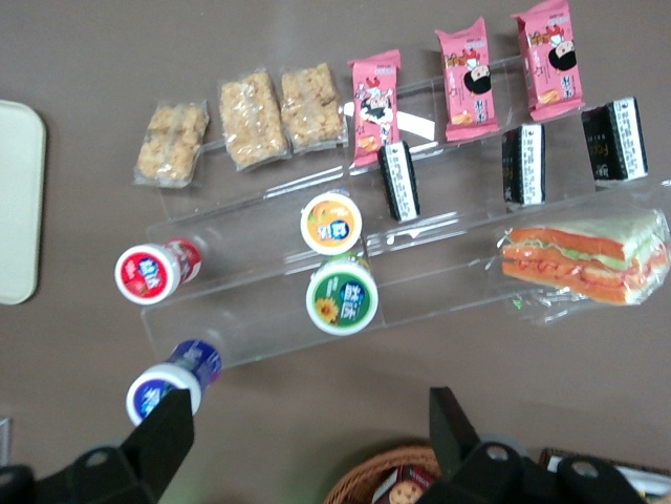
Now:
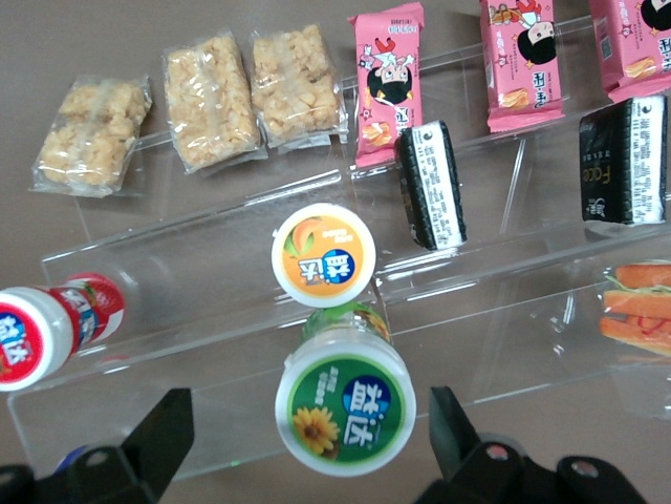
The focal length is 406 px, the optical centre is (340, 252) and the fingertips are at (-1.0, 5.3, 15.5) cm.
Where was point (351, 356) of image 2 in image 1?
[345, 272]
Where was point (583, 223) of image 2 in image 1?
[505, 203]
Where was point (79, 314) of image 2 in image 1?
[181, 261]
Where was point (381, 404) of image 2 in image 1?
[359, 296]
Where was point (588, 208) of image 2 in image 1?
[505, 194]
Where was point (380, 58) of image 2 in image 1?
[369, 91]
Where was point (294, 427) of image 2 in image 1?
[315, 309]
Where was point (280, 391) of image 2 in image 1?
[309, 290]
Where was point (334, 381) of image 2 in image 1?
[336, 284]
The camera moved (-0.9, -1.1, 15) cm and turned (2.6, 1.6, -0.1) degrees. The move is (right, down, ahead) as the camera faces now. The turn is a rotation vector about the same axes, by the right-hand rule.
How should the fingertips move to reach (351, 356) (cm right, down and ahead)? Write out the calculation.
Same point in image 1: (345, 272)
Lens distortion: small
With the camera's turn undone = (345, 272) rotated by (-2.6, -1.6, 0.1) degrees = (334, 291)
Disparity in y = 291 - 356 = -65 px
Pixels from centre = 291 - 252 = 39 px
Depth = (focal length * move down - pixels from centre * move ahead) / disparity = (406 * (-1.1) - 39 * 15) / (-65) = (-446.6 - 585) / (-65) = -1031.6 / (-65) = 15.9 cm
Right of the camera = (x - centre x) * depth / focal length = (351 - 340) * 15.9 / 406 = 0.4 cm
Down from the camera = (y - centre y) * depth / focal length = (356 - 252) * 15.9 / 406 = 4.1 cm
From the fingertips = (right, down, depth) - fingertips = (0.4, 4.1, 15.9) - (-1.0, 5.3, 15.5) = (1.4, -1.2, 0.4) cm
Between the fingers? maybe
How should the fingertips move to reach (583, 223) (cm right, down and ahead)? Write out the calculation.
Same point in image 1: (505, 203)
Lens distortion: small
With the camera's turn undone = (505, 203) rotated by (-2.6, -1.6, 0.1) degrees = (491, 222)
Disparity in x = 491 - 583 = -92 px
Pixels from centre = 491 - 340 = 151 px
Depth = (focal length * move right - pixels from centre * move ahead) / disparity = (406 * (-0.9) - 151 * 15) / (-92) = (-365.4 - 2265) / (-92) = -2630.4 / (-92) = 28.6 cm
Right of the camera: about 17.4 cm
Down from the camera: about -2.1 cm
From the fingertips = (right, down, depth) - fingertips = (17.4, -2.1, 28.6) - (-1.0, 5.3, 15.5) = (18.4, -7.4, 13.1) cm
Between the fingers? no
